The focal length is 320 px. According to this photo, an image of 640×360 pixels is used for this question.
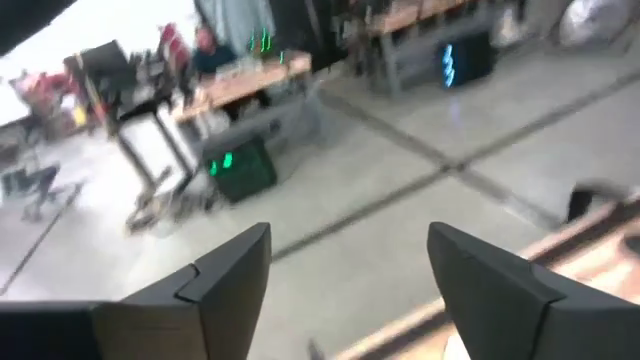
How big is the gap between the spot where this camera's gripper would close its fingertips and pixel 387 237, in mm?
1911

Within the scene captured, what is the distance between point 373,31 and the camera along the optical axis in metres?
3.158

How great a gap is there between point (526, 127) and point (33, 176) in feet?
18.537

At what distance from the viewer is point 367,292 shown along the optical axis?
1.669 metres

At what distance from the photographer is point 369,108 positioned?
3.759 metres

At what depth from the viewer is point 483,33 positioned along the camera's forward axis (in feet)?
10.053

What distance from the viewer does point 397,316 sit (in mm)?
1505

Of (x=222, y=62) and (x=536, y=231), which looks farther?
(x=222, y=62)

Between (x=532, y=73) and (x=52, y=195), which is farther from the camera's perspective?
(x=52, y=195)

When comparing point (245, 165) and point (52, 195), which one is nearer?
point (245, 165)

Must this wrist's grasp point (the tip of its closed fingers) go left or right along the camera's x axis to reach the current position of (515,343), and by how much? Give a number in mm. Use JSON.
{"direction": "right", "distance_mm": 30}

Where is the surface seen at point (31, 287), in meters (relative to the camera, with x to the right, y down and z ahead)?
(-2.387, 0.862, 2.636)

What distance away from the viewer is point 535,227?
5.567 ft

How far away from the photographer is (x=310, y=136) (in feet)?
11.633

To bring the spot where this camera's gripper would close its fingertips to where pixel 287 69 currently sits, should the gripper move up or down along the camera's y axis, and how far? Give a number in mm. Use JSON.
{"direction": "up", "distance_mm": 941}

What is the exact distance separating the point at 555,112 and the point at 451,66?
1042 millimetres

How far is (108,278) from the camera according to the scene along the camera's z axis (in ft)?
8.036

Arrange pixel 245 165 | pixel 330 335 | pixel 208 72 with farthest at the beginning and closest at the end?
1. pixel 208 72
2. pixel 245 165
3. pixel 330 335

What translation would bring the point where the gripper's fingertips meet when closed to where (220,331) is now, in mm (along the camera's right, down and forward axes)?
(-31, 12, -42)

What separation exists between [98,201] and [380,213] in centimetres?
342.6

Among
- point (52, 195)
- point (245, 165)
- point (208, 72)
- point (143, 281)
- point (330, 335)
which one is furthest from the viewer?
point (52, 195)

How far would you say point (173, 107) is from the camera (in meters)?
2.945

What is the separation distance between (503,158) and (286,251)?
1.642m

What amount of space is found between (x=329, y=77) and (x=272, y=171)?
98.12 inches

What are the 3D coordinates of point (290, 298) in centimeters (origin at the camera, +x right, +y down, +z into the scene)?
(-17.5, 64.2, 179.5)

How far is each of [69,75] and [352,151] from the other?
256.8cm

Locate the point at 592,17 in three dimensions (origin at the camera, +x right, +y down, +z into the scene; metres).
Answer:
(2.352, -1.436, 2.791)
